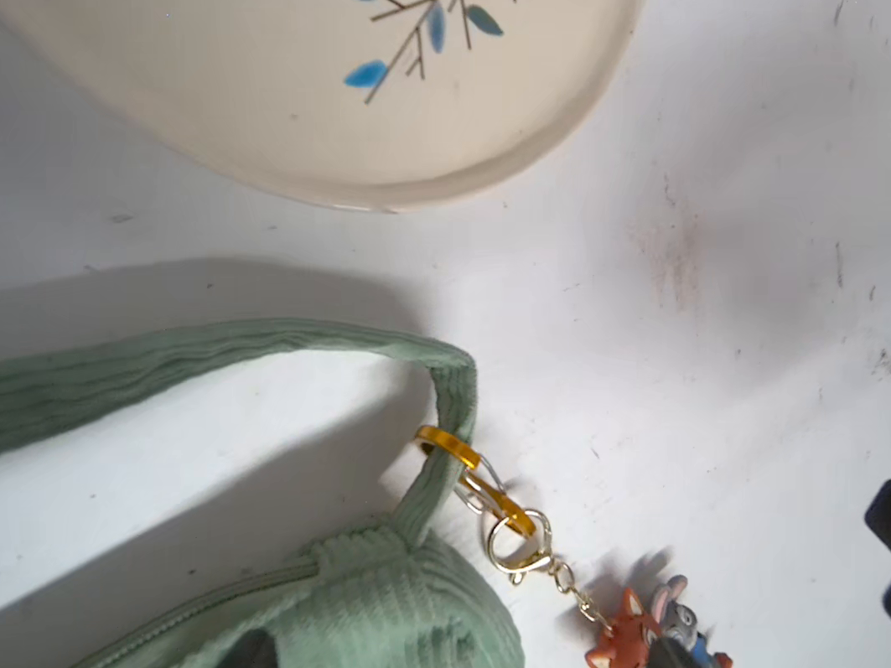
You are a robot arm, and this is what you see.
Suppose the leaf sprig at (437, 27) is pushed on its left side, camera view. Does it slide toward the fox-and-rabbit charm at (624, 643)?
yes
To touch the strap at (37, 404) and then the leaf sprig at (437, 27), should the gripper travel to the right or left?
right
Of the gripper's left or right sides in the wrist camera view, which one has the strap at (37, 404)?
left
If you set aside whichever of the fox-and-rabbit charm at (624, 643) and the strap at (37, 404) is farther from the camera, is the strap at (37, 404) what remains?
yes
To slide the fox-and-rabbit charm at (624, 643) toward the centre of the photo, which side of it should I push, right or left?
right
